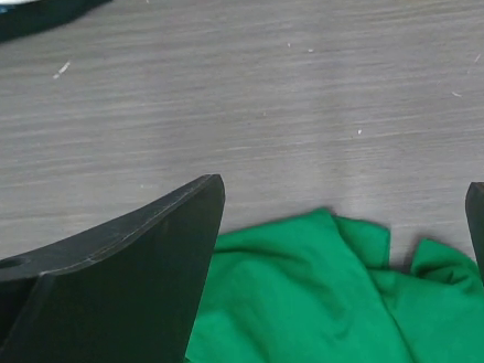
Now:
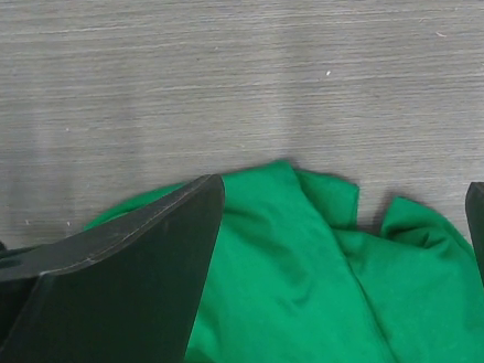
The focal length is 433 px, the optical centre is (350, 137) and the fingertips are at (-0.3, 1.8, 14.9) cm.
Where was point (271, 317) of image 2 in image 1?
[315, 350]
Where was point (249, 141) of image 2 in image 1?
[293, 193]
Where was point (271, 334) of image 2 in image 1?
out of view
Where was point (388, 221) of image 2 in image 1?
[417, 260]
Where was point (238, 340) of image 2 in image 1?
out of view
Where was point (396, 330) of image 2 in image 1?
[428, 361]
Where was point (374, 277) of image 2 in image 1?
[406, 311]
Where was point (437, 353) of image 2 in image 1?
out of view
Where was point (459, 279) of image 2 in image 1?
[483, 312]
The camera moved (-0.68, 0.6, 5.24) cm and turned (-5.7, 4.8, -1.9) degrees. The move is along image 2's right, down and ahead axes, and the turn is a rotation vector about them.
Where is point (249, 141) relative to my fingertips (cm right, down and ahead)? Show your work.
Same point in image 1: (293, 193)
Lens distortion: small
Corrected for the turn = (293, 193) rotated by (5.7, -4.8, 1.9) degrees = (255, 148)
Disparity in y = 148 - 141 = 7 px, too small to triangulate
Depth: about 35.2 cm
Right of the camera = (x - centre x) * depth / focal length = (249 - 350) * 35.2 / 433 = -8.2 cm
Down from the camera = (y - centre y) * depth / focal length = (141 - 137) * 35.2 / 433 = 0.3 cm
Offset = (right, down, depth) - fingertips = (-8.2, 0.3, 35.2) - (-0.3, 1.8, 14.9) = (-7.9, -1.5, 20.3) cm
Between the fingers? no
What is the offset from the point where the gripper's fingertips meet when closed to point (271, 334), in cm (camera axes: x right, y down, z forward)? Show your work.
Same point in image 1: out of view, so can't triangulate
Depth: about 35.1 cm
Right of the camera = (x - centre x) * depth / focal length = (271 - 350) * 35.1 / 433 = -6.4 cm
Down from the camera = (y - centre y) * depth / focal length = (334 - 137) * 35.1 / 433 = 16.0 cm
Offset = (right, down, depth) - fingertips = (-6.4, 16.0, 35.1) - (-0.3, 1.8, 14.9) = (-6.1, 14.2, 20.2) cm
Between the fingers? no
